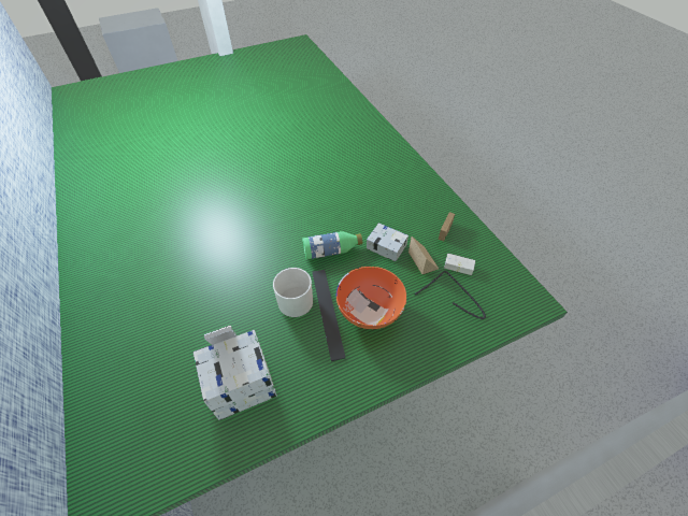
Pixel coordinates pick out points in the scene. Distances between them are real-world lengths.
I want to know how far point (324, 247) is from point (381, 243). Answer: 15.4 cm
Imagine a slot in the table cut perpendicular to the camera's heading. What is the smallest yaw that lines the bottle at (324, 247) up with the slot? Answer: 12°
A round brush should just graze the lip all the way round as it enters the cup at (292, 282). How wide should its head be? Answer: 8.5 cm
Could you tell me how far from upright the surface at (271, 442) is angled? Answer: 90°
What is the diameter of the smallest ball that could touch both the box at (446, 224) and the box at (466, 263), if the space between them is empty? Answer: 6.2 cm
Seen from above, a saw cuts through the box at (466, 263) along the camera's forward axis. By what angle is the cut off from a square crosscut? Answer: 19°
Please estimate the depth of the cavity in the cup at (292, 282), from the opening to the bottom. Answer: 8.0 cm
